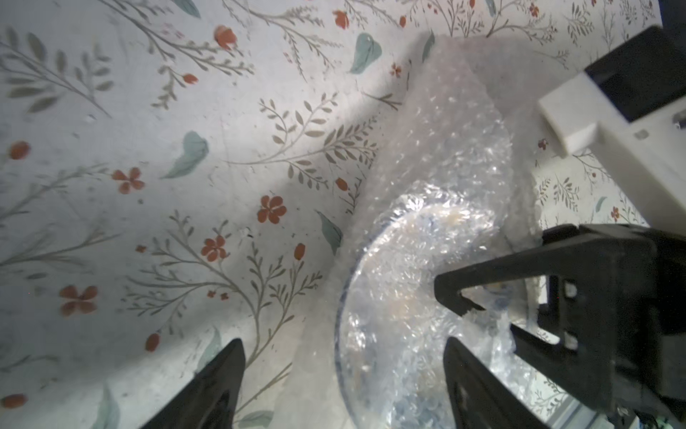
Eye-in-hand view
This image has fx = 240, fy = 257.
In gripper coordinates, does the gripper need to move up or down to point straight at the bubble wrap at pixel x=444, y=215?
up

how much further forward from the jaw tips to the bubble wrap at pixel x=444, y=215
roughly 4.8 cm

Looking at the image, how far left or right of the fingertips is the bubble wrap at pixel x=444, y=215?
right by 5.2 cm

